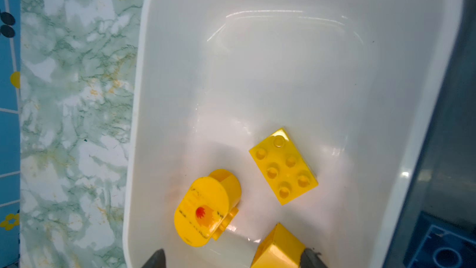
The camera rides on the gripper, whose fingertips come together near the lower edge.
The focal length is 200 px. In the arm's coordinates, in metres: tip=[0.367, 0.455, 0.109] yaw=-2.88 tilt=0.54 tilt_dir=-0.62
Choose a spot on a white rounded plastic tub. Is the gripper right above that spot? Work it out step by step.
White rounded plastic tub: at (319, 55)
Going straight down, the gripper lands at: (264, 201)
Gap right in the picture: about 0.041 m
Gap up in the picture: about 0.112 m
Picture right, in the arm's axes = (cos(yaw), sin(yaw)) = (cos(-2.88), sin(-2.88)) = (-0.966, -0.259)
Picture up, in the arm's axes = (-sin(yaw), cos(yaw)) = (0.259, -0.966)
Move = gap right * picture right + gap up * picture up = 0.041 * (-0.966, -0.259) + 0.112 * (0.259, -0.966) = (-0.011, -0.119) m
Goal = tip + move = (0.367, 0.455) + (-0.011, -0.119) = (0.356, 0.336) m
Distance to move = sqrt((-0.011)^2 + (-0.119)^2) = 0.120 m
Lined up (within 0.02 m)? 0.120 >= 0.02, so no
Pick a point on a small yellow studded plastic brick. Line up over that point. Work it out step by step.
Small yellow studded plastic brick: at (288, 175)
Going straight down, the gripper lands at: (264, 201)
Gap right in the picture: about 0.022 m
Gap up in the picture: about 0.027 m
Picture right, in the arm's axes = (cos(yaw), sin(yaw)) = (cos(-2.88), sin(-2.88)) = (-0.966, -0.259)
Picture up, in the arm's axes = (-sin(yaw), cos(yaw)) = (0.259, -0.966)
Move = gap right * picture right + gap up * picture up = 0.022 * (-0.966, -0.259) + 0.027 * (0.259, -0.966) = (-0.014, -0.032) m
Goal = tip + move = (0.367, 0.455) + (-0.014, -0.032) = (0.353, 0.423) m
Distance to move = sqrt((-0.014)^2 + (-0.032)^2) = 0.035 m
Lined up before the move (within 0.02 m)? 0.035 >= 0.02, so no
